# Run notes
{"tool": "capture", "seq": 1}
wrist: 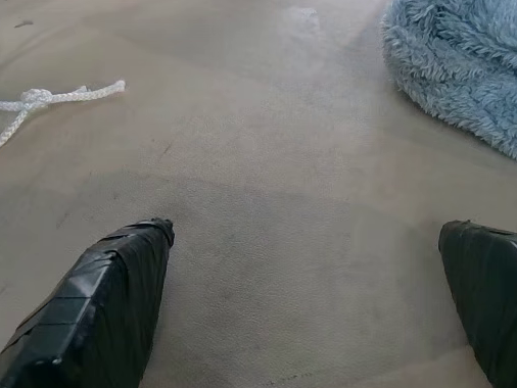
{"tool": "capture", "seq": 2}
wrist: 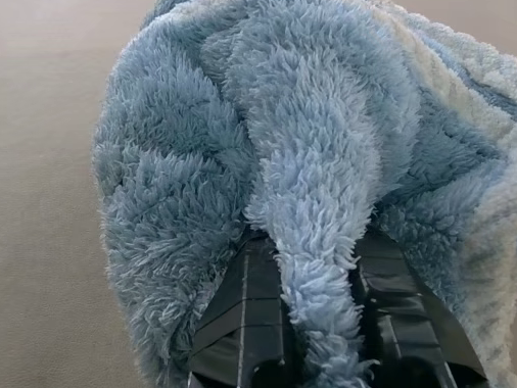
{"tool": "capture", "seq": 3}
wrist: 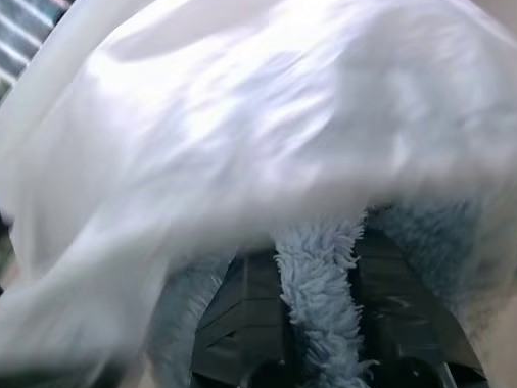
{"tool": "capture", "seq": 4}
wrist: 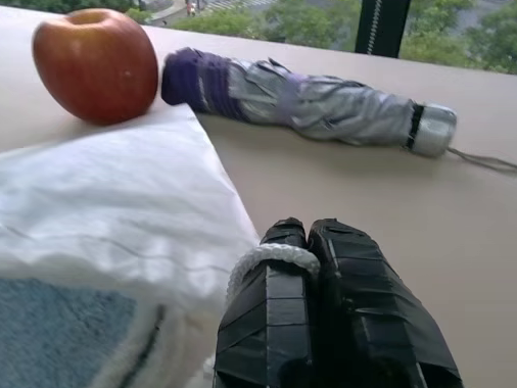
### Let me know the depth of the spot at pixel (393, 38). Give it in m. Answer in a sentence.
The camera is separated from the spot at pixel (393, 38) by 0.750 m.

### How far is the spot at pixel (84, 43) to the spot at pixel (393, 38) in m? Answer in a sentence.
A straight line from the spot at pixel (84, 43) to the spot at pixel (393, 38) would be 0.631 m long.

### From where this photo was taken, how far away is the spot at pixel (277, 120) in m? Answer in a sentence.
The photo places the spot at pixel (277, 120) at a depth of 0.317 m.

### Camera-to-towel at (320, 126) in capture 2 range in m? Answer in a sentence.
From where the picture was taken, the towel at (320, 126) in capture 2 is about 0.072 m away.

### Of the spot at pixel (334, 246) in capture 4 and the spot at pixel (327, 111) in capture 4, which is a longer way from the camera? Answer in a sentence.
Of the spot at pixel (334, 246) in capture 4 and the spot at pixel (327, 111) in capture 4, the one with the larger depth is the spot at pixel (327, 111) in capture 4.

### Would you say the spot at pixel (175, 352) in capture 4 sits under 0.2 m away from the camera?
Yes.

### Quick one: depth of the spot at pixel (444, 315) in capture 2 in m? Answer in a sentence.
The range from the camera to the spot at pixel (444, 315) in capture 2 is 0.059 m.

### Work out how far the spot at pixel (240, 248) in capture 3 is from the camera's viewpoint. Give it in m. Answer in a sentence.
By my estimate, the spot at pixel (240, 248) in capture 3 is 0.077 m from the camera.

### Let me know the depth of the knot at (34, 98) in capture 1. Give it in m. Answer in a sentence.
The knot at (34, 98) in capture 1 appears at a camera distance of 0.155 m.

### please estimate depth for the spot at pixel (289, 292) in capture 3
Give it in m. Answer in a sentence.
Looking through the camera, the spot at pixel (289, 292) in capture 3 is about 0.065 m away.

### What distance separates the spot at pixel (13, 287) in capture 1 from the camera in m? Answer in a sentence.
The spot at pixel (13, 287) in capture 1 appears at a camera distance of 0.104 m.

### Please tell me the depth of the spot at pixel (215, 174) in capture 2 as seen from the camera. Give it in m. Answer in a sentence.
The z-distance from the camera to the spot at pixel (215, 174) in capture 2 is 0.086 m.

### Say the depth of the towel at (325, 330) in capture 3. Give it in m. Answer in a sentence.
The depth of the towel at (325, 330) in capture 3 is 0.062 m.

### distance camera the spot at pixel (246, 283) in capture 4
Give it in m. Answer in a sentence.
Seen from the camera, the spot at pixel (246, 283) in capture 4 lies at a depth of 0.073 m.

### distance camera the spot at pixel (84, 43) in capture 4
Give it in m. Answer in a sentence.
The spot at pixel (84, 43) in capture 4 sits 0.279 m from the camera.

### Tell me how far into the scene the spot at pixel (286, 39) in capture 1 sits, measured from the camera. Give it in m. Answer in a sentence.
The spot at pixel (286, 39) in capture 1 is at a depth of 0.186 m.

